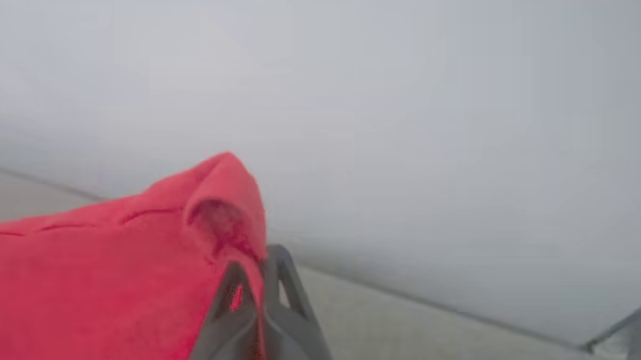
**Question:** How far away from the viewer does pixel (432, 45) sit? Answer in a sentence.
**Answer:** The depth is 0.302 m.

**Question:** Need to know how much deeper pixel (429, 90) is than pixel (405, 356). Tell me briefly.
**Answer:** About 0.063 m further away.

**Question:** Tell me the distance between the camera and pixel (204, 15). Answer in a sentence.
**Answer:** I'd estimate 0.313 m.

